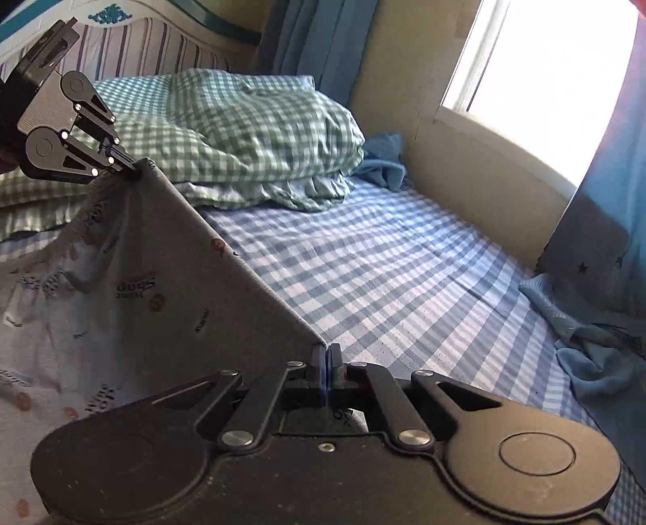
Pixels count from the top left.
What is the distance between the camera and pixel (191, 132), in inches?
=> Around 16.3in.
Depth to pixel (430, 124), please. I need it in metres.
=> Around 0.799m.
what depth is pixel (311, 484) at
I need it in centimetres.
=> Around 4.4cm.
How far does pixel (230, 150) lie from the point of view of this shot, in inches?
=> Around 16.9in.
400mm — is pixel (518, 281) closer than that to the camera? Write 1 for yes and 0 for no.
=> 0
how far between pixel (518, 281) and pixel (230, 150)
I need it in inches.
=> Around 26.4in.
